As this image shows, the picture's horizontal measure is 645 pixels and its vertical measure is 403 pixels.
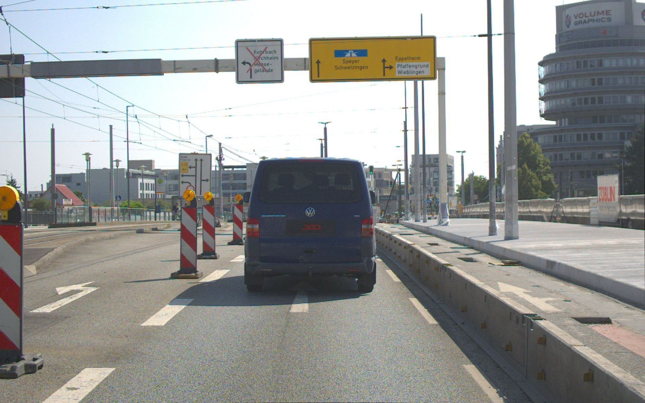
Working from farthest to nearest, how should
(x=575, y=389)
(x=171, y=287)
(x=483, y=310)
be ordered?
(x=171, y=287) → (x=483, y=310) → (x=575, y=389)

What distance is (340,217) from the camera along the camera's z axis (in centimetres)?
1545

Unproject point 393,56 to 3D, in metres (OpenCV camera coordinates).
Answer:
(3.35, -6.40, 52.56)

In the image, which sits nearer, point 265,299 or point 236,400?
point 236,400

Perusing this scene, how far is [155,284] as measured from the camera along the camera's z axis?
58.5 ft

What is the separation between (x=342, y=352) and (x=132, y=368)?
1.98 metres

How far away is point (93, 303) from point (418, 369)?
21.6 ft

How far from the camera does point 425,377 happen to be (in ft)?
29.8

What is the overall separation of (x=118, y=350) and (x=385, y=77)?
42.8 meters

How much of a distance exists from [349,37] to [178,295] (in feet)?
124

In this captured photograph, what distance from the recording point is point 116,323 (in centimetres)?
1267

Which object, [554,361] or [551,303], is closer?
[554,361]

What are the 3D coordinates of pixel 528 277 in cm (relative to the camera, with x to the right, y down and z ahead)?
(371, 142, 2052)

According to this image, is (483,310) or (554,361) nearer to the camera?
(554,361)

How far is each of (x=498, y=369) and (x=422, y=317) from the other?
155 inches

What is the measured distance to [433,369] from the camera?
9.61 meters

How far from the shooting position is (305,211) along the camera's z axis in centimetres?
1540

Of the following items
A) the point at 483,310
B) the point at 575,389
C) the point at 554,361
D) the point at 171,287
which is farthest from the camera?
the point at 171,287

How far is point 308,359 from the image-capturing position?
10.1 meters

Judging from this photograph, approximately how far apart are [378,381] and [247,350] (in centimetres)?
204

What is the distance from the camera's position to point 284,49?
5271 cm

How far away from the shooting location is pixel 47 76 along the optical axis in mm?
53328

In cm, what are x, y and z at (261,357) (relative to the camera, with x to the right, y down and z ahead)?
(-52, 141, 1020)
